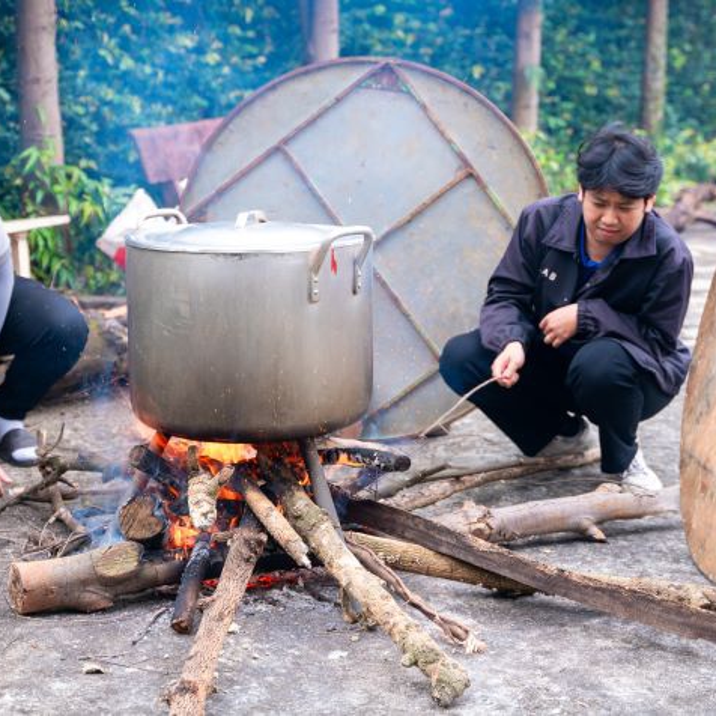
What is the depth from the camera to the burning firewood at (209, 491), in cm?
338.7
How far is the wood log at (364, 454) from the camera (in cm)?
378.5
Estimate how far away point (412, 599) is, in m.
3.119
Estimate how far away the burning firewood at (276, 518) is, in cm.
327.9
